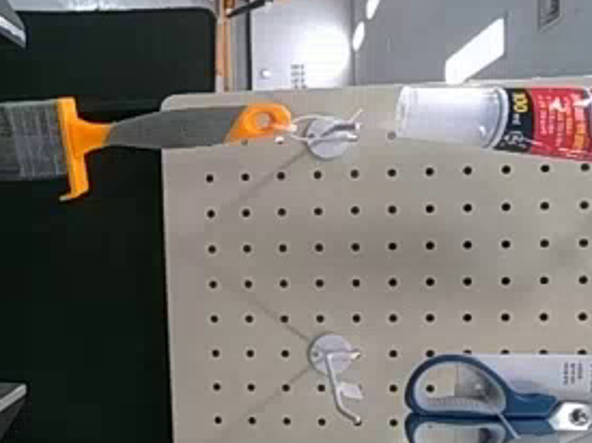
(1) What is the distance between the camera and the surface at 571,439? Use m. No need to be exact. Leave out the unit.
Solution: 0.30
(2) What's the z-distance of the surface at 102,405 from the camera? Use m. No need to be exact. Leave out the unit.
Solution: 0.40
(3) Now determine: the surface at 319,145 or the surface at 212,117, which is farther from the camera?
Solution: surface at 319,145
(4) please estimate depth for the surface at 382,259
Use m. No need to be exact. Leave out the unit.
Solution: 0.38
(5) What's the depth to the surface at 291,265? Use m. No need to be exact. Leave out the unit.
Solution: 0.38
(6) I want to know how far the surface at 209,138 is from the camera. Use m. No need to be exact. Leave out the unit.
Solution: 0.28
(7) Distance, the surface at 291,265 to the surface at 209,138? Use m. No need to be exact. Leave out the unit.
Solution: 0.14
